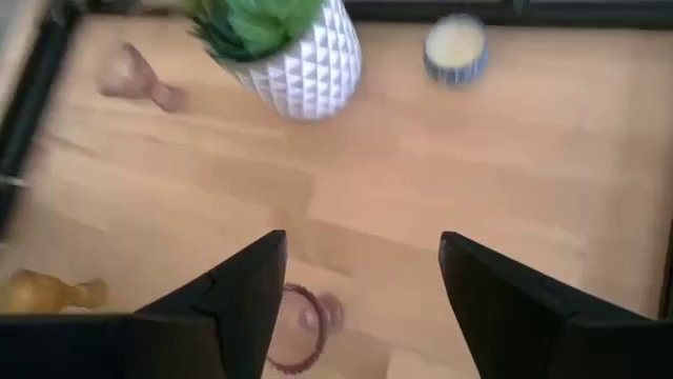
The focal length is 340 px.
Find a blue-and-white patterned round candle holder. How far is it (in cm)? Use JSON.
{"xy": [454, 48], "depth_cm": 33.3}
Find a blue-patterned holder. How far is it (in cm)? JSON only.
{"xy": [449, 75], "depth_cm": 33.7}
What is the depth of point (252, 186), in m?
0.414
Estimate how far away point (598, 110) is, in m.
0.309
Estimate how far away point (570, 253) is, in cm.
29.5
